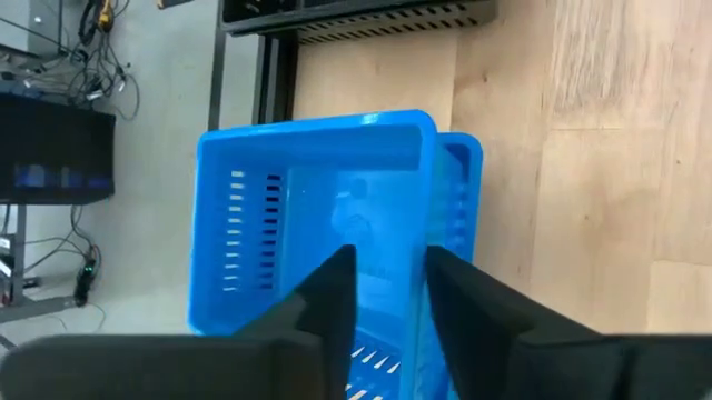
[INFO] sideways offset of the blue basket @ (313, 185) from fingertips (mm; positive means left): +39
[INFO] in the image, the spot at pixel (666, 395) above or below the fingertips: below
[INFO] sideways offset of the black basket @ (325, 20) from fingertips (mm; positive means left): +27
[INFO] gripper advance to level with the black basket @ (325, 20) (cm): 10
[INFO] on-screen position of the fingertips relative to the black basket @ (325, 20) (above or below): below
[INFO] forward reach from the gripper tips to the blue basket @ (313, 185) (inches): 5
